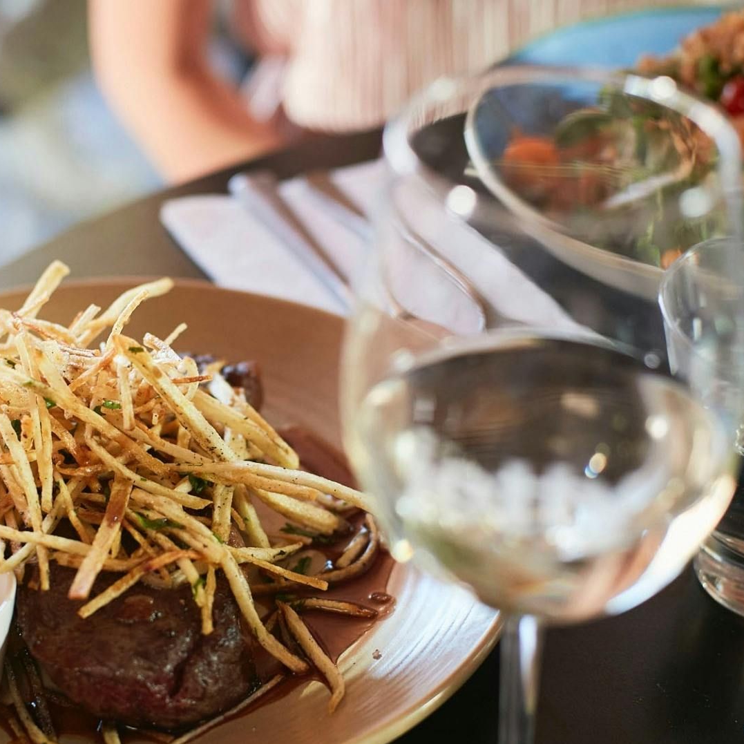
The 3D distance between the silver cutlery @ column 289, row 229 and the folded napkin @ column 348, row 250 comes to 27 mm.
From where the picture was taken, the silver cutlery @ column 289, row 229 is about 800 mm away.
When the folded napkin @ column 348, row 250 and the shoestring fries @ column 110, row 476 are compared by camera distance, the farther is the folded napkin.
